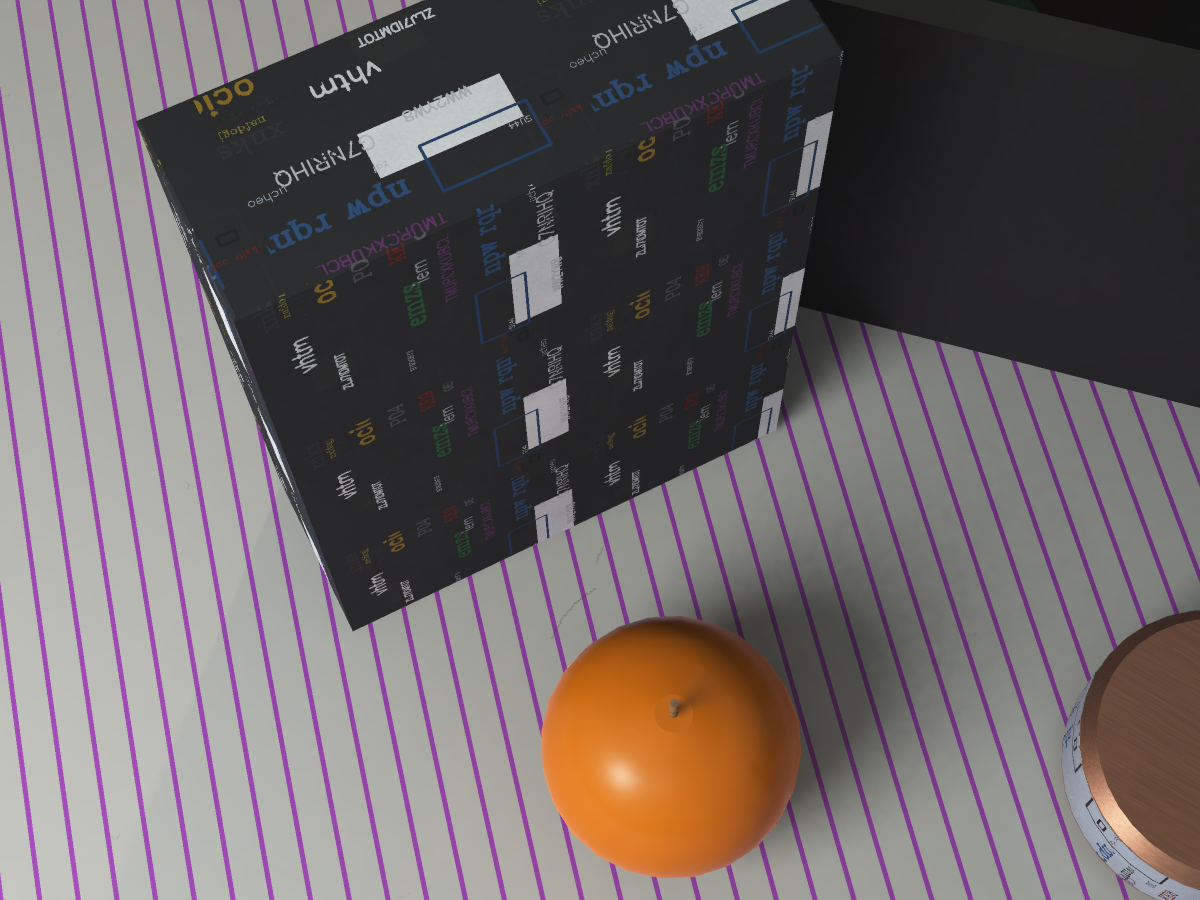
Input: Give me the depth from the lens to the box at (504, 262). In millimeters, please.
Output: Roughly 477 mm.
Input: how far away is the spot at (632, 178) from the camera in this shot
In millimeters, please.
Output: Roughly 472 mm.
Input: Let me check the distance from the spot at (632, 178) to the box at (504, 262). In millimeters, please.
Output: Roughly 36 mm.
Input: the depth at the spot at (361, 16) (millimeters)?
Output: Roughly 731 mm.
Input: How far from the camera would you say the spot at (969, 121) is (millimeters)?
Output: Roughly 560 mm.
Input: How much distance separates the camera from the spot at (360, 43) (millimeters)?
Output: Roughly 468 mm.
